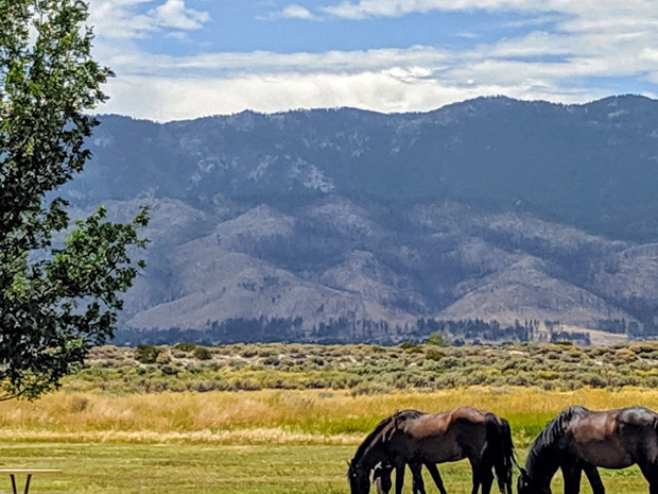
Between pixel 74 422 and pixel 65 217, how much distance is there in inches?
971

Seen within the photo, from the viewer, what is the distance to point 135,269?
90.0 feet

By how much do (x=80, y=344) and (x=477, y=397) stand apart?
109ft

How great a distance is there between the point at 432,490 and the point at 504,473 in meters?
5.02

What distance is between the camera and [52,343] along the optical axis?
26325 mm

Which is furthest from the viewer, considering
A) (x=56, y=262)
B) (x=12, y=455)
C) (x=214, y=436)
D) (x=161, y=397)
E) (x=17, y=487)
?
(x=161, y=397)

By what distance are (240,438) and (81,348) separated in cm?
2056

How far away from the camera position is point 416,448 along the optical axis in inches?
1092

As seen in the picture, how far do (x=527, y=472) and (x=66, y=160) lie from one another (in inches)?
441

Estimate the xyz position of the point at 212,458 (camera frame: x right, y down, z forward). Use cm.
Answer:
(-349, 633, 3962)

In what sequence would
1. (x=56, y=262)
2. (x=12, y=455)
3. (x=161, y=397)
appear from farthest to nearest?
(x=161, y=397) → (x=12, y=455) → (x=56, y=262)

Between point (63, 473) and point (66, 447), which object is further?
point (66, 447)

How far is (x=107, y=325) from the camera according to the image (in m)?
27.1

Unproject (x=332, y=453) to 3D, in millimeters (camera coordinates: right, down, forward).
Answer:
(112, 6450, 41497)

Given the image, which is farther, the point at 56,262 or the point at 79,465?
the point at 79,465

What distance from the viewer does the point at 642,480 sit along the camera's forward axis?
33.7 metres

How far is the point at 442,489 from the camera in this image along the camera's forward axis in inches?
1090

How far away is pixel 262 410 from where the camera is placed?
167 ft

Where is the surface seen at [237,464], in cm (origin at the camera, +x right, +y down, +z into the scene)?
(-262, 619, 3764)

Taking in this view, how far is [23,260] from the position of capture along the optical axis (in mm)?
25943

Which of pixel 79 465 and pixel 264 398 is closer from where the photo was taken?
pixel 79 465

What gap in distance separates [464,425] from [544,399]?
27785 mm

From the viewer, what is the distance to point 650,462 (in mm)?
24217
